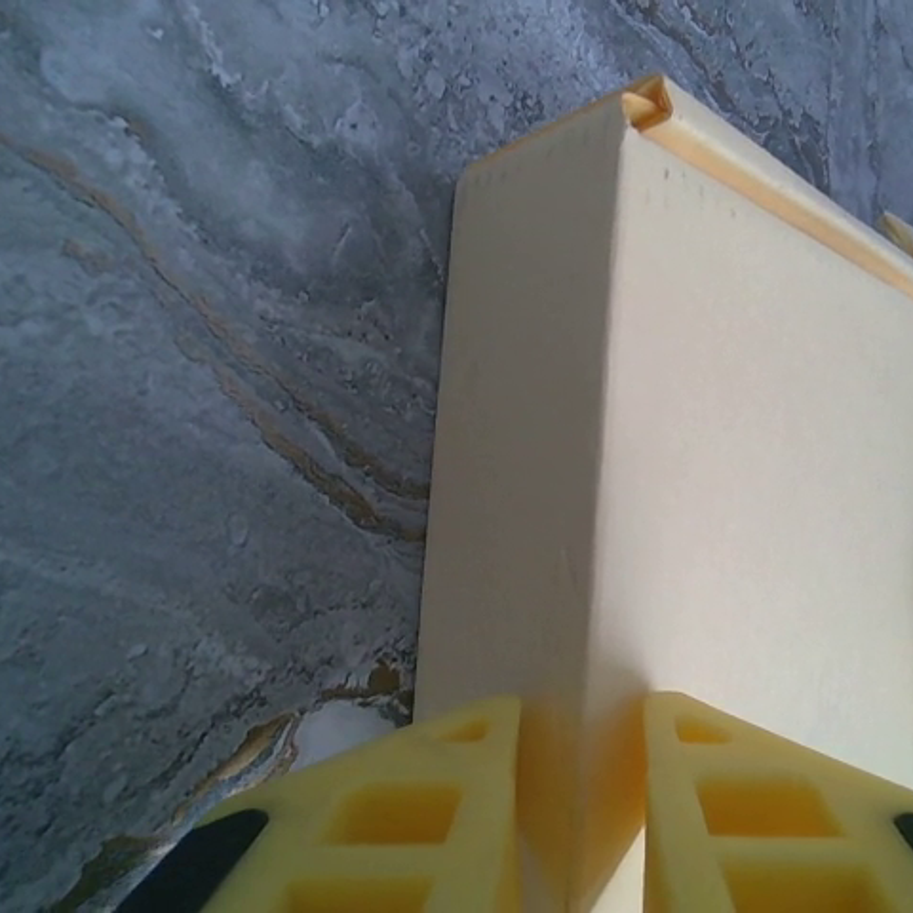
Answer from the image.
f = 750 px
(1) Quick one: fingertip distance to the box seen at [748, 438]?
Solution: Roughly 4.8 cm.
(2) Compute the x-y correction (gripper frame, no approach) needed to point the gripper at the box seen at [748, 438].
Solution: 2.5 cm right and 2.8 cm up.
